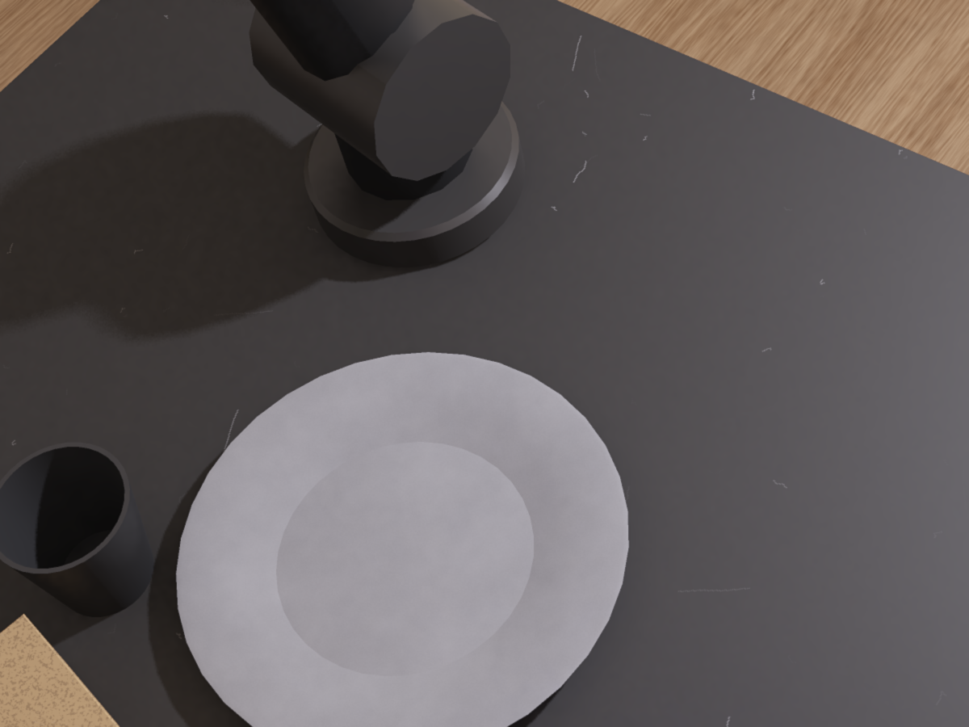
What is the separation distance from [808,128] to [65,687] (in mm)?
584

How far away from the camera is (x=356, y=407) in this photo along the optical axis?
3.487 ft

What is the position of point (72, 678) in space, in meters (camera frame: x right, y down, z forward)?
(-0.220, 0.168, 0.932)

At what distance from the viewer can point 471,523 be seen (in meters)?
1.013

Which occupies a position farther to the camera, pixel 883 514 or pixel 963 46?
pixel 963 46

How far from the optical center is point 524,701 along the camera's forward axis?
931 mm

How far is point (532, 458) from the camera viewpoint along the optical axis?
102.4 cm

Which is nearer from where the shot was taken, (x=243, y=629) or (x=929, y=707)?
(x=929, y=707)

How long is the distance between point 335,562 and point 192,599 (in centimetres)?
8.4

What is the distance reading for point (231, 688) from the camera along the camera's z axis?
96.5 centimetres

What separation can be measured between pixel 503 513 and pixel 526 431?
0.172 feet

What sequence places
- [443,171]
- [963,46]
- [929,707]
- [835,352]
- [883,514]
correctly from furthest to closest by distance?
[963,46] → [443,171] → [835,352] → [883,514] → [929,707]

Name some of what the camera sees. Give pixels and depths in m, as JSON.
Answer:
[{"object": "plate", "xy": [403, 549], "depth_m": 1.011}]

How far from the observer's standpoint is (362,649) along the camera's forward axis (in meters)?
0.979

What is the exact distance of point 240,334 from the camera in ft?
3.691

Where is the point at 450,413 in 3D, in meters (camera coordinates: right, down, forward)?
(-0.021, 0.030, 1.052)

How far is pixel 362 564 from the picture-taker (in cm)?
101.0

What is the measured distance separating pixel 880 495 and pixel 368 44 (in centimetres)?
38.7
